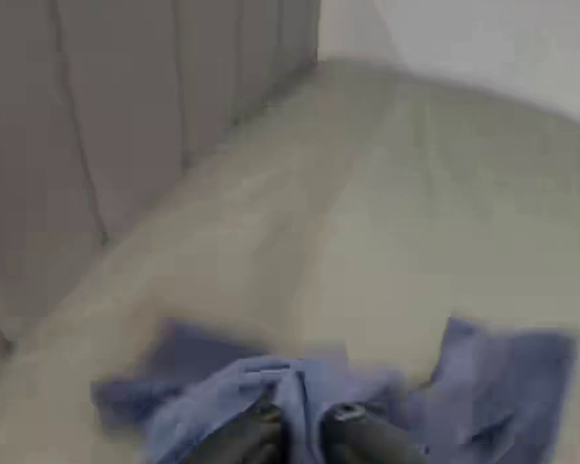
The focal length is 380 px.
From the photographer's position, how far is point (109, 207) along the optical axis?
0.383 meters

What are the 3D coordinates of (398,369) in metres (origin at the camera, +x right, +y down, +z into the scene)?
(0.092, 0.117, 0.299)

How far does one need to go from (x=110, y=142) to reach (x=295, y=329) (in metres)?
0.265

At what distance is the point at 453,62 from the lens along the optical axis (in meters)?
0.879

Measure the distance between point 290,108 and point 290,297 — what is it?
49.6cm

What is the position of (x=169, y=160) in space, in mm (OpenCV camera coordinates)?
(-155, -91, 464)

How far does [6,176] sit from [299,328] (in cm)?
28.7

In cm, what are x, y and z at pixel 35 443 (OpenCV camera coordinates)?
(-20.1, 16.5, 22.2)

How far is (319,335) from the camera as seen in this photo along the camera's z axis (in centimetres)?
32.9

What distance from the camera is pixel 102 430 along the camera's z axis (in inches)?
9.55

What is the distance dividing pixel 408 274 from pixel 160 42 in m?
0.380

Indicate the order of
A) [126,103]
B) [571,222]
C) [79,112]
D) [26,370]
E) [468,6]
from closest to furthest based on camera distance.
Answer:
[26,370]
[79,112]
[126,103]
[571,222]
[468,6]

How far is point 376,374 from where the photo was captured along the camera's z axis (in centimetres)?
29.5

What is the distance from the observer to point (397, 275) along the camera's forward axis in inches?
15.30

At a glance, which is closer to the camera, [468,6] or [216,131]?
[216,131]

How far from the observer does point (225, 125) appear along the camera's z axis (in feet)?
1.865

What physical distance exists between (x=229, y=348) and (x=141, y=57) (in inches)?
12.29

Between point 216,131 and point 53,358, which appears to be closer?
point 53,358

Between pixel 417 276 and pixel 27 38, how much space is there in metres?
0.433

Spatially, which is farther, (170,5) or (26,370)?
(170,5)

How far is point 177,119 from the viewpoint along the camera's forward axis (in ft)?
1.491

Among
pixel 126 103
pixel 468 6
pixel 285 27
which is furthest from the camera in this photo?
pixel 468 6

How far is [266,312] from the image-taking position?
34.7cm
